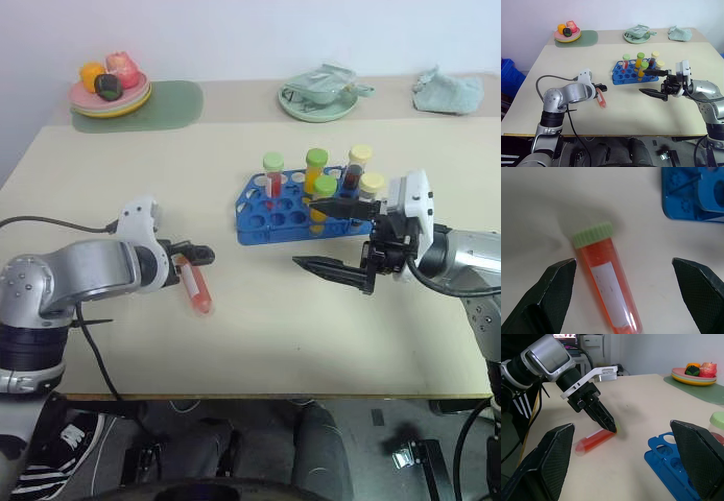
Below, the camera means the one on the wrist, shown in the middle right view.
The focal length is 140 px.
Tell me the distance from the viewpoint to the red test tube near (607,289). Reply in plain English.
The z-distance from the camera to the red test tube near (607,289) is 11.2 cm.
Tell me the distance from the viewpoint to pixel (623,220). Reply in plain English.
The z-distance from the camera to pixel (623,220) is 14.1 cm.
Tell me the distance from the viewpoint to pixel (565,277). Reply in plain English.
The z-distance from the camera to pixel (565,277) is 8.2 cm.
Tell me the distance from the viewpoint to pixel (554,267). Reply in plain English.
The z-distance from the camera to pixel (554,267) is 7.4 cm.
